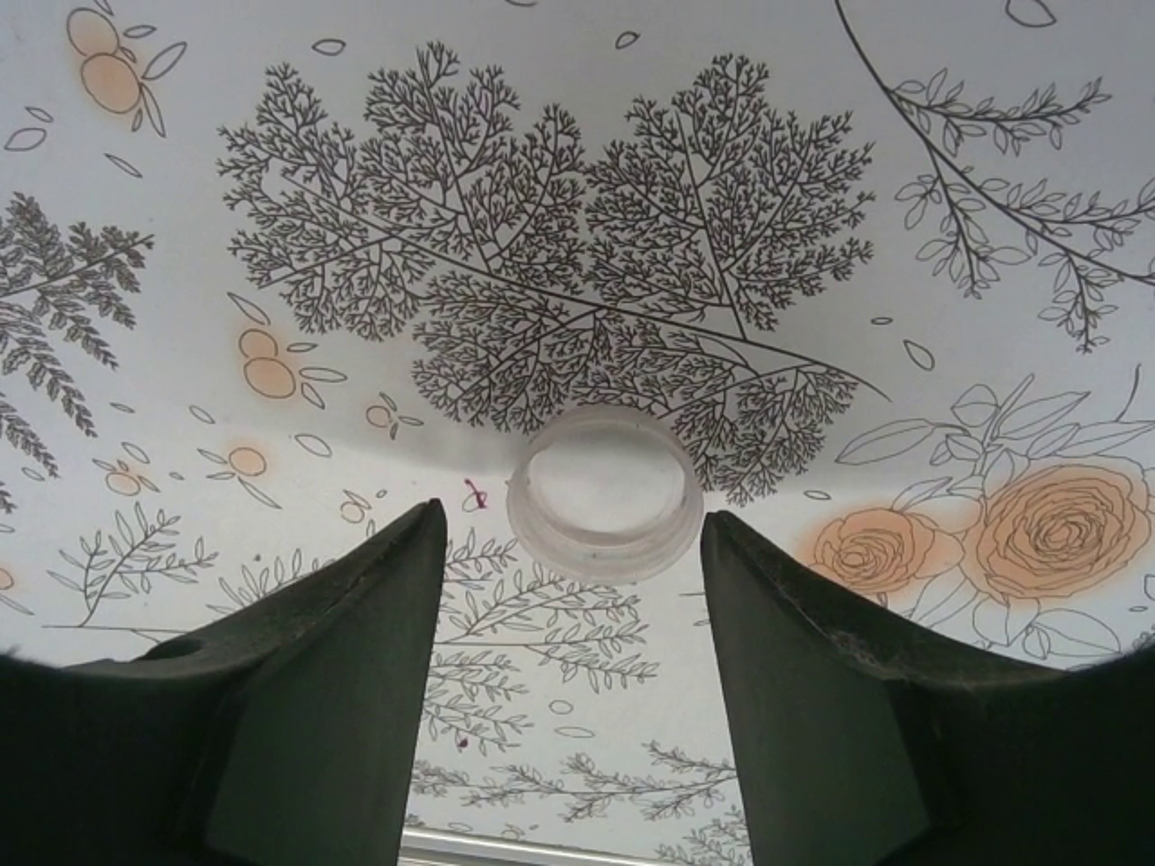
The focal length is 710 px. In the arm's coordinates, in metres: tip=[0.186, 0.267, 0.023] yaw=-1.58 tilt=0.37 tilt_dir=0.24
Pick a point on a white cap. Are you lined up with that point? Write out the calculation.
White cap: pixel (605, 491)
Spot straight below the gripper: (579, 484)
Error right in the picture ≈ 0.006 m
Error up in the picture ≈ -0.002 m
Picture right, in the arm's axes = (cos(yaw), sin(yaw)) = (cos(-1.58), sin(-1.58)) = (-0.009, -1.000)
Picture up, in the arm's axes = (-sin(yaw), cos(yaw)) = (1.000, -0.009)
Move = error right × picture right + error up × picture up = 0.006 × (-0.009, -1.000) + (-0.002) × (1.000, -0.009) = (-0.002, -0.006) m
Goal = tip + move = (0.186, 0.267) + (-0.002, -0.006) = (0.184, 0.261) m
Length of the move = √((-0.002)² + (-0.006)²) = 0.006 m
Lined up (within 0.02 m)? 0.006 < 0.02, so yes
